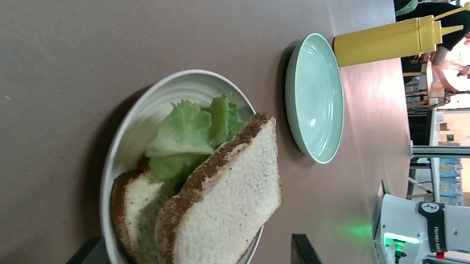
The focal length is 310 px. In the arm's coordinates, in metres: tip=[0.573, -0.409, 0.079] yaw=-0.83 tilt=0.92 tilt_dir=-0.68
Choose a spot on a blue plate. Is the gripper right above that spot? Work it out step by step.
Blue plate: at (315, 110)
Where the gripper would land: (117, 219)
Offset right in the picture ≈ 0.383 m
Offset up in the picture ≈ 0.093 m
Picture right, in the arm's axes = (cos(yaw), sin(yaw)) = (cos(-0.83), sin(-0.83)) = (0.675, -0.738)
Picture up, in the arm's axes = (-sin(yaw), cos(yaw)) = (0.738, 0.675)
Move = offset right × picture right + offset up × picture up = 0.383 × (0.675, -0.738) + 0.093 × (0.738, 0.675) = (0.327, -0.220) m
Goal = tip + move = (0.573, -0.409) + (0.327, -0.220) = (0.900, -0.629) m
Length of the move = √(0.327² + (-0.220)²) = 0.394 m
Lined up (within 0.02 m)? 0.394 ≥ 0.02, so no
